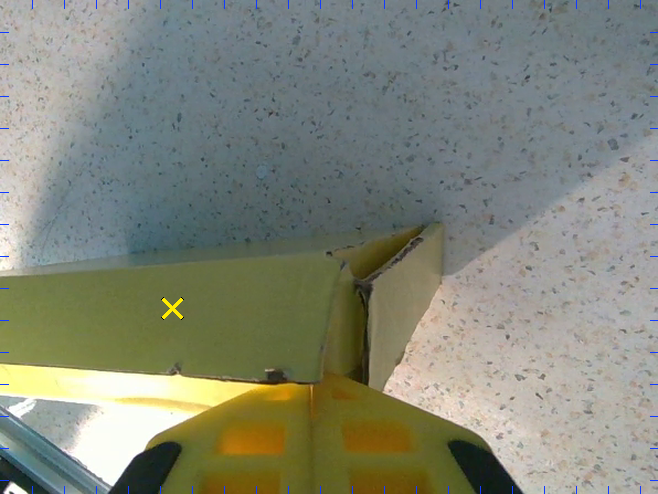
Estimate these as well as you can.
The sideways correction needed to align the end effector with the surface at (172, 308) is 3.4 centimeters to the left.
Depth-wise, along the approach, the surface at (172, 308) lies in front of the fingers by 1.8 centimeters.
